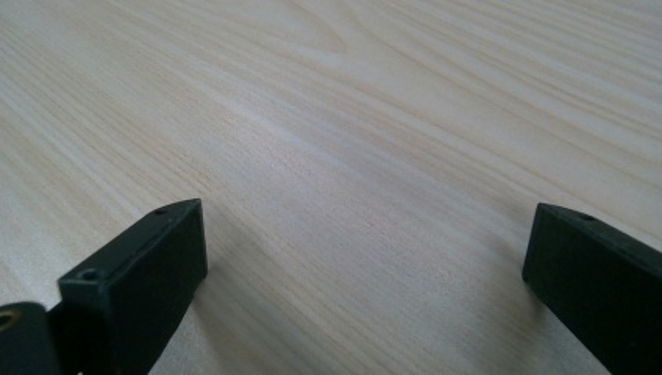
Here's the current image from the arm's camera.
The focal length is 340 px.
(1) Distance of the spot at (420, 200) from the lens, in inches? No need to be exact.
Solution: Approximately 4 inches
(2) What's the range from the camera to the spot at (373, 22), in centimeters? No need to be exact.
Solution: Approximately 15 centimeters
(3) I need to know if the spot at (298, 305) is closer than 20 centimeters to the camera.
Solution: Yes
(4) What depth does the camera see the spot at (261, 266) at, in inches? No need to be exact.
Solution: Approximately 4 inches
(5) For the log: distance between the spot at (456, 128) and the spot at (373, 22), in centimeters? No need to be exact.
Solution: Approximately 6 centimeters
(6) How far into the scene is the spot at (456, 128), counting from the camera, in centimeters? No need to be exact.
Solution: Approximately 12 centimeters
